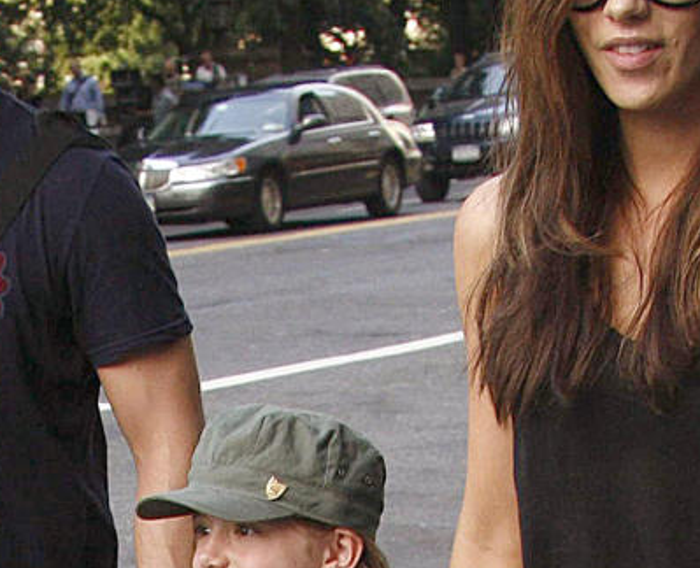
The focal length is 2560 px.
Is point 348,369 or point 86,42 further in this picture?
point 86,42

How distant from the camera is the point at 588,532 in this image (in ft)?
7.86

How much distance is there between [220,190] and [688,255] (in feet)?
76.9

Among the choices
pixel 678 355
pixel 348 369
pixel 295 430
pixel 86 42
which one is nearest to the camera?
pixel 678 355

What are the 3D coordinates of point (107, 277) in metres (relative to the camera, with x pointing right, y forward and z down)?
(-0.30, 3.13, -0.01)

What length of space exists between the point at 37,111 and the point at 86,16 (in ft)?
153

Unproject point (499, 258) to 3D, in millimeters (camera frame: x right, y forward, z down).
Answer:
(148, 2534, -25)

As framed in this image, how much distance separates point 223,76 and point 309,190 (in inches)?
716

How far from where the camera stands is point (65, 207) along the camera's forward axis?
3130 mm

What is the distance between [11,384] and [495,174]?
72 cm

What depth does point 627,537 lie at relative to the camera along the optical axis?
2.37 metres

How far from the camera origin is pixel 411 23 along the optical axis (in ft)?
206

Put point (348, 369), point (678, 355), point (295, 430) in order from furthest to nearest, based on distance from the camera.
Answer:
point (348, 369), point (295, 430), point (678, 355)

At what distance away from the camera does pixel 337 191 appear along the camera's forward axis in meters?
27.2

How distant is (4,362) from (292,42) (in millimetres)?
44771

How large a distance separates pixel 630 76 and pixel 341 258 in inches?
767

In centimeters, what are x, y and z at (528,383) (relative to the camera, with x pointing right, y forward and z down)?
(17, 241, 9)

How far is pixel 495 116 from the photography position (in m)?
2.81

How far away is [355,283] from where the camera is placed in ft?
64.2

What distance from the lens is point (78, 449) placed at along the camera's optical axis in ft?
10.4

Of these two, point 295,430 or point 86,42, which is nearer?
point 295,430

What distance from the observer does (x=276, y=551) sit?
3.02 m
